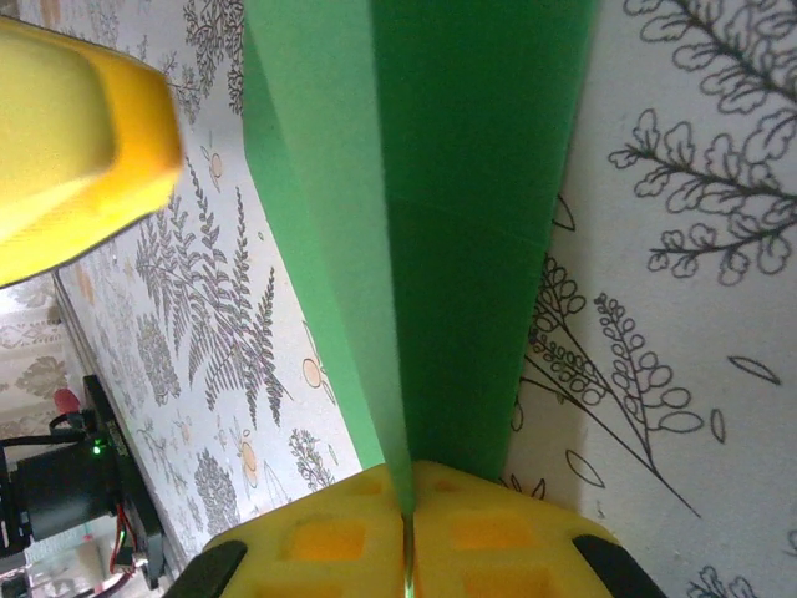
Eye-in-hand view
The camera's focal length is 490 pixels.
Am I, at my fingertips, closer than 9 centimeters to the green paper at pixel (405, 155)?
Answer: yes
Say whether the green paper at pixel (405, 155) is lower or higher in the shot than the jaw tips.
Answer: higher
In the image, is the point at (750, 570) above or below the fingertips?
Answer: below
